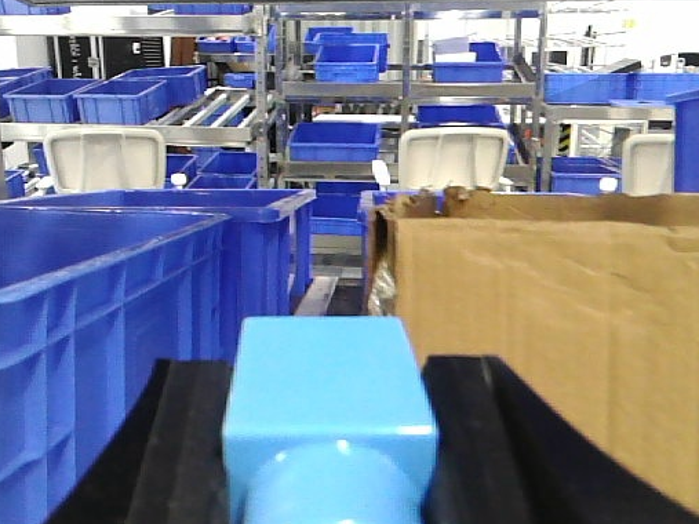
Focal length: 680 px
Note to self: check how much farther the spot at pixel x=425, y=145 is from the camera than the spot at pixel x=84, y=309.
73.5 inches

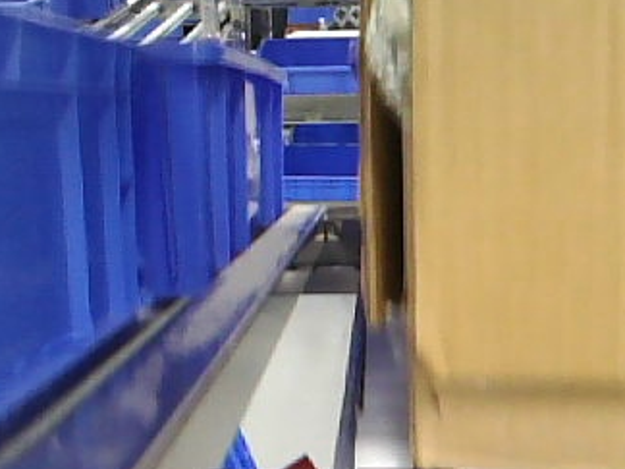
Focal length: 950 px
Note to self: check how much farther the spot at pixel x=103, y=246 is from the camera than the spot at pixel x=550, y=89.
8.9 inches

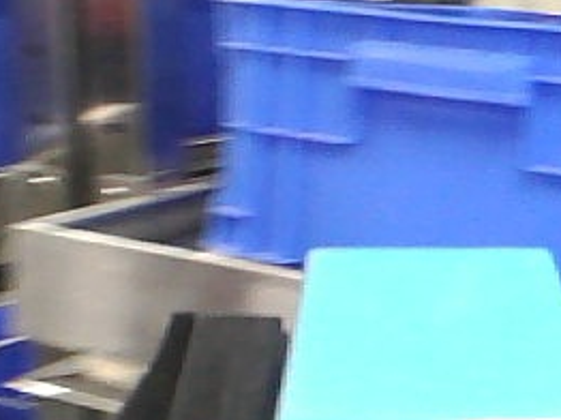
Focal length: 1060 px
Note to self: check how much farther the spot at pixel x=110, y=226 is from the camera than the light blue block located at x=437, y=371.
24.3 inches

